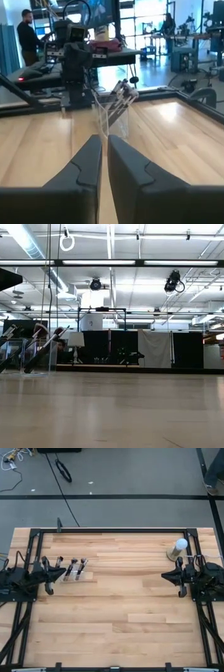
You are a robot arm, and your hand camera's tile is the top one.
[request] how far the holder at pixel (x=114, y=113) from gripper fingers
[centimeters]
[reply] 41.3
